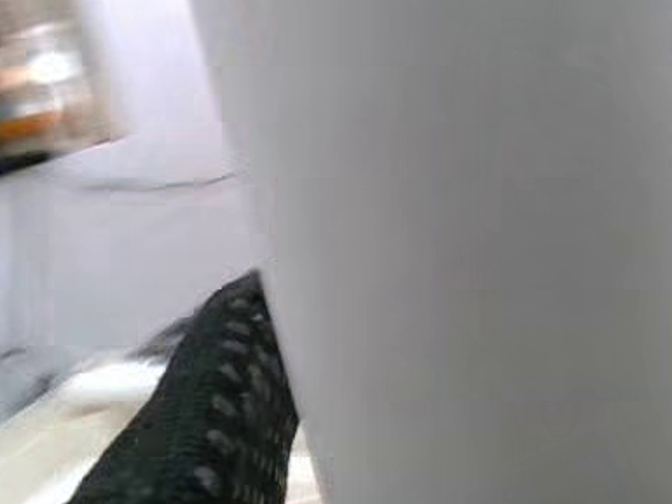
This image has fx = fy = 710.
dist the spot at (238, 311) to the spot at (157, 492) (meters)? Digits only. 0.021
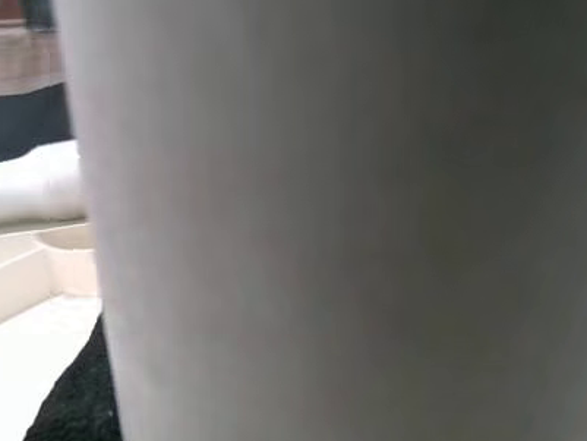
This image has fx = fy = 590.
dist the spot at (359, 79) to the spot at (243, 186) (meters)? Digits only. 0.012
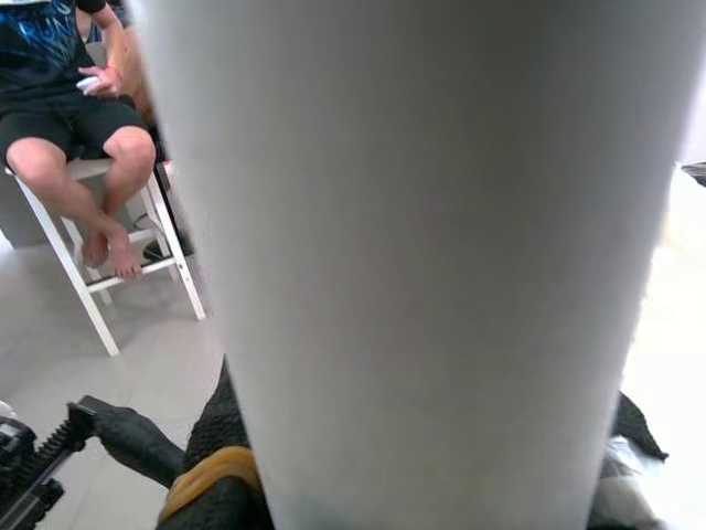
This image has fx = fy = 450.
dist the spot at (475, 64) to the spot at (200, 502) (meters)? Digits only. 0.065
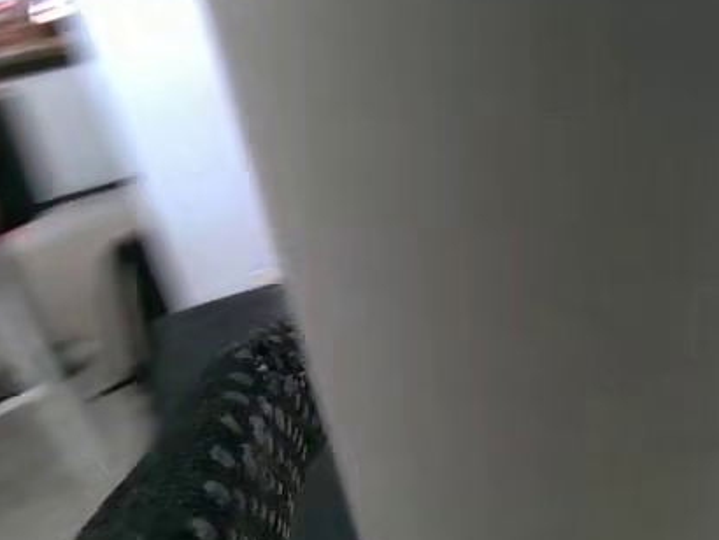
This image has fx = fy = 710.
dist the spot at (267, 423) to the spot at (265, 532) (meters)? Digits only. 0.010
